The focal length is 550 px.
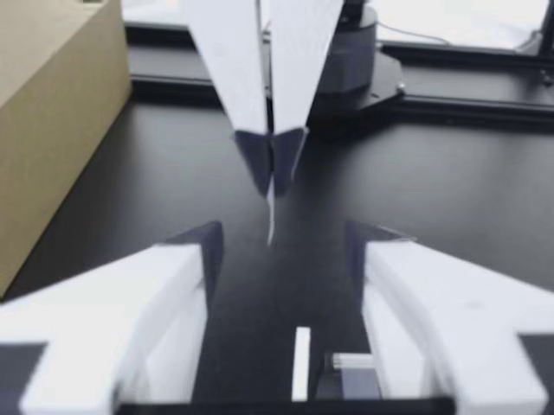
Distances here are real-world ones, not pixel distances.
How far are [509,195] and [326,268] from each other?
208 millimetres

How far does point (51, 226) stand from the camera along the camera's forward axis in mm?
463

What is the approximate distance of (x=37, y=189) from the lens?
440 millimetres

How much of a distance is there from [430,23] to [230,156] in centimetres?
47.5

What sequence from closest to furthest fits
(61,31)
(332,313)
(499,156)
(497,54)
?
(332,313) < (61,31) < (499,156) < (497,54)

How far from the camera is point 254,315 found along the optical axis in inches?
15.68

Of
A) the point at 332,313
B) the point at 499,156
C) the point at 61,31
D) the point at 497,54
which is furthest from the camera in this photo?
the point at 497,54

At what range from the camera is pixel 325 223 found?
1.579 feet

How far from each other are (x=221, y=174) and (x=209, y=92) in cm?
16.0

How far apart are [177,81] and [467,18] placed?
0.50m

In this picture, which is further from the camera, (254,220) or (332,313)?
(254,220)

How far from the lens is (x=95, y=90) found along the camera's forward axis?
21.35 inches

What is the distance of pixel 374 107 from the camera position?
2.031 ft

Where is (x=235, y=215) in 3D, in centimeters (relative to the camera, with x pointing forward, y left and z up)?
(48.5, 5.1, -1.0)

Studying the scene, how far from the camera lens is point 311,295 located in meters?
0.41

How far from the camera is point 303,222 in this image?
1.579 feet

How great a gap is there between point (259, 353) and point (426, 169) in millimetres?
276

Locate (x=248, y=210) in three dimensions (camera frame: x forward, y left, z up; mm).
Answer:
(491, 41, -5)

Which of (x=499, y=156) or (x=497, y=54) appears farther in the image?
(x=497, y=54)

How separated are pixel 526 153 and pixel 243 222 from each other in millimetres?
318

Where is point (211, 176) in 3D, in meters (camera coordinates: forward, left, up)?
(0.529, 0.079, 0.027)

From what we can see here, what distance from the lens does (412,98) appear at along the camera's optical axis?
0.64 m
